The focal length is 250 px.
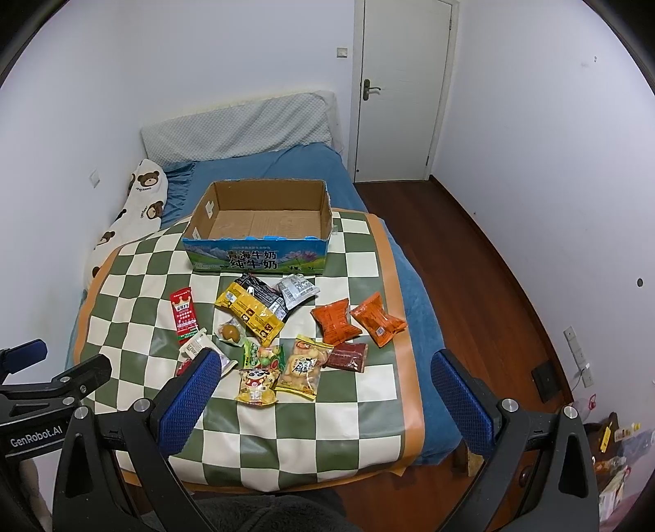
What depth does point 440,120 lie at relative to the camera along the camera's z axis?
5.965 ft

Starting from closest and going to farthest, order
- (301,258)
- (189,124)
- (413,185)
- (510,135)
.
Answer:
(301,258), (510,135), (189,124), (413,185)

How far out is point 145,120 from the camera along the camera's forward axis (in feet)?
4.315

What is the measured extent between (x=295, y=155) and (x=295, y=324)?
1486mm

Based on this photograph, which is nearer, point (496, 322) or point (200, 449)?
point (200, 449)

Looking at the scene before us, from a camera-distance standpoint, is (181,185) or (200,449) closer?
(200,449)

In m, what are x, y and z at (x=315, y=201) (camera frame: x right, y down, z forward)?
(-0.025, -0.217, 0.725)

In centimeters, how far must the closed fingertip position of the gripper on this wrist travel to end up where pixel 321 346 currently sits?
38.6

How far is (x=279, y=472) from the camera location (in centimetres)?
35.9

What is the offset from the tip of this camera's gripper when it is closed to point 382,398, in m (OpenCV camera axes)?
(0.109, 0.194, 0.299)

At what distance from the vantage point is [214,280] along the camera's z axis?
1.892 feet

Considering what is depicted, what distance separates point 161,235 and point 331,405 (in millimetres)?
681

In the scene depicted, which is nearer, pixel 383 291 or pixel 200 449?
pixel 200 449

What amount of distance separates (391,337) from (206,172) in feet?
5.520

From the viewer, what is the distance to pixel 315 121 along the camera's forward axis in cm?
166.6

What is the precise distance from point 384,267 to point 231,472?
57.8 centimetres

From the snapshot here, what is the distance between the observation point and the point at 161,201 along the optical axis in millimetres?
1316

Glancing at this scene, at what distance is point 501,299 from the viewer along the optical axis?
149.6cm

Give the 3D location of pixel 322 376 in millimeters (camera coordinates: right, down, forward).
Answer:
(-3, 194, 464)

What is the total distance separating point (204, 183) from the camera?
4.835 feet

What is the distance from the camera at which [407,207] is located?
2.072 m

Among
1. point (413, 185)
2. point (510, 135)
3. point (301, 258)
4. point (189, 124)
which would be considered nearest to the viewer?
point (301, 258)

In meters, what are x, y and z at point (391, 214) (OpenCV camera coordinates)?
(0.550, -0.508, 2.004)

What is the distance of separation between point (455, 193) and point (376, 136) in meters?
0.881

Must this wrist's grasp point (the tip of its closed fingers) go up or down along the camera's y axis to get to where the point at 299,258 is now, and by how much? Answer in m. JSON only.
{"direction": "up", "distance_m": 0.074}

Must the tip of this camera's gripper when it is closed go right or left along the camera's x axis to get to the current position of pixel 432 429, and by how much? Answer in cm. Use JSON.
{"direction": "right", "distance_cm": 20.5}

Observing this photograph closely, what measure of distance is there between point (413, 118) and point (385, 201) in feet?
2.706
